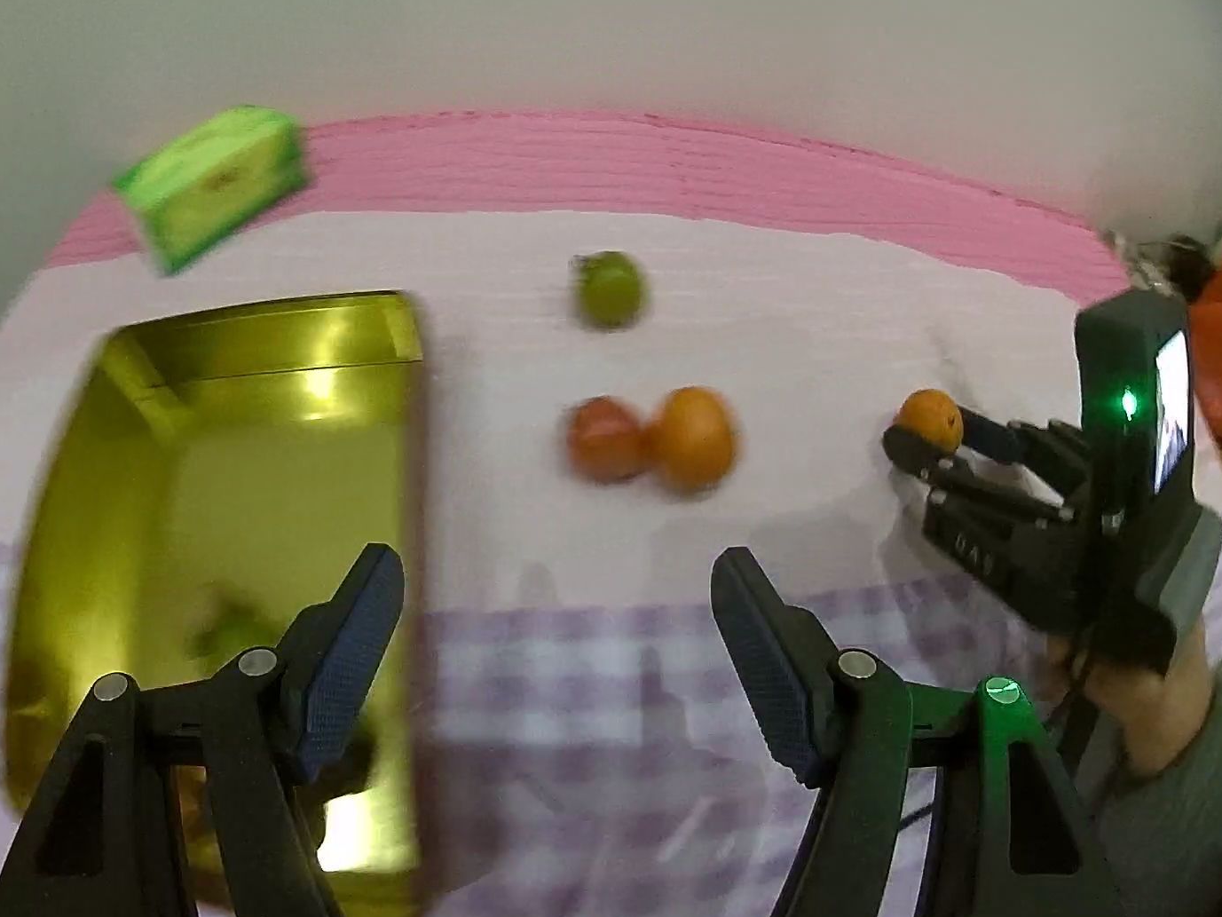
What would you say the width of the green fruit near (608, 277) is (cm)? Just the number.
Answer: 3.2
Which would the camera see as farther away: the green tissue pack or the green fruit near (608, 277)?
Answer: green tissue pack
